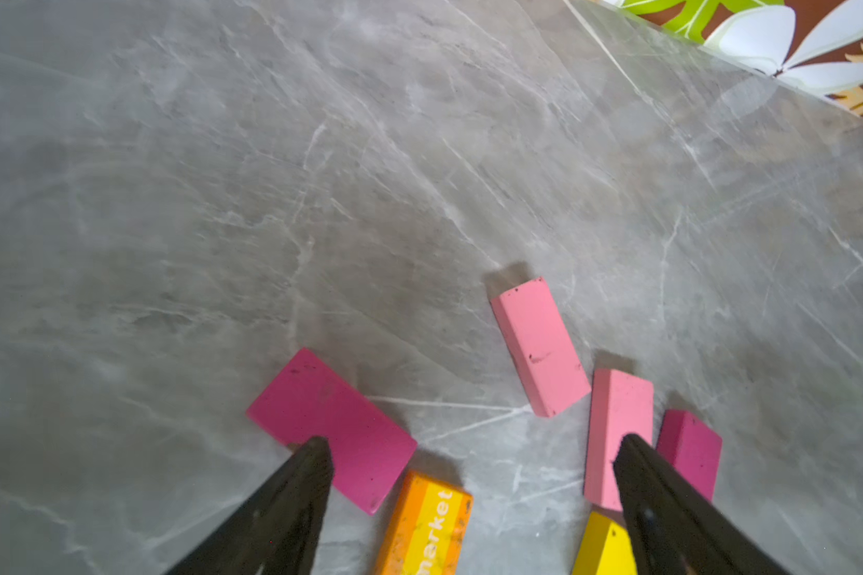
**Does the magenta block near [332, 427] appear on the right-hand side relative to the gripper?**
No.

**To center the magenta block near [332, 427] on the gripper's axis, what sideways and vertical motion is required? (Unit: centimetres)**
It's 5.4 centimetres left and 2.8 centimetres down.

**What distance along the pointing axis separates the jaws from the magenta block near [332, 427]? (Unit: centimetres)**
I'd say 3.2 centimetres.

